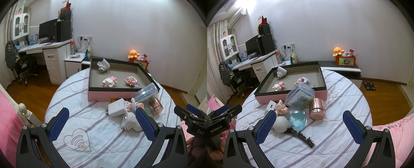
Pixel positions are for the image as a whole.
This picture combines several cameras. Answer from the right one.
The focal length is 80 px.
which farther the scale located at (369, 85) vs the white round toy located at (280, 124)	the scale
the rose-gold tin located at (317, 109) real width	41 mm
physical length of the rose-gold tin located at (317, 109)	67 mm
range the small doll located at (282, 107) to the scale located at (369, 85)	1692 mm
